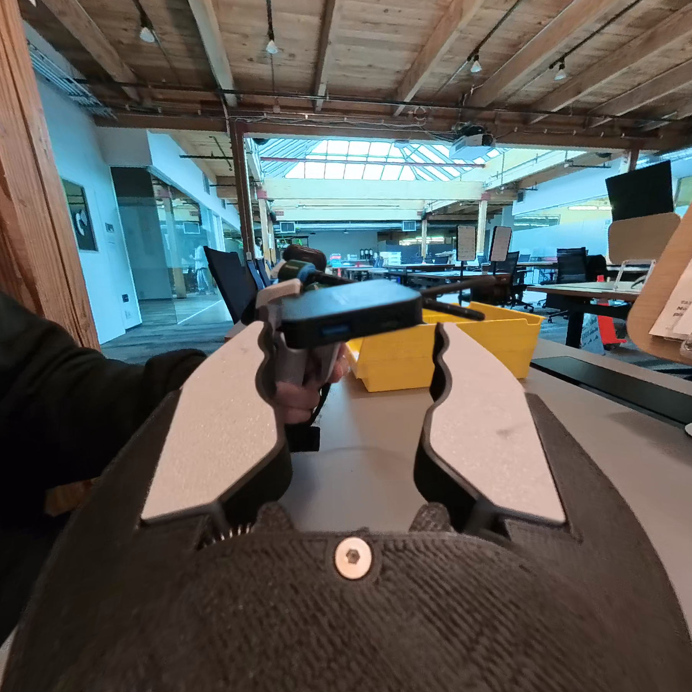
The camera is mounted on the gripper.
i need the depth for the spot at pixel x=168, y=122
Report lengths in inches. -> Roughly 174 in.
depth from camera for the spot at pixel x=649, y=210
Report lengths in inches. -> Roughly 57 in from the viewpoint.
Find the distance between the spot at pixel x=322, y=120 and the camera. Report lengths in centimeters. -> Close to 472 cm.
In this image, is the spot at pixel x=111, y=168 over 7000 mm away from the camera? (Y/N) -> N
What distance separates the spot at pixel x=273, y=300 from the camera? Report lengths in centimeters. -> Around 20 cm.
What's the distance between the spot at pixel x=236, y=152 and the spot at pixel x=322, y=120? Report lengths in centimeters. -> It's about 139 cm.
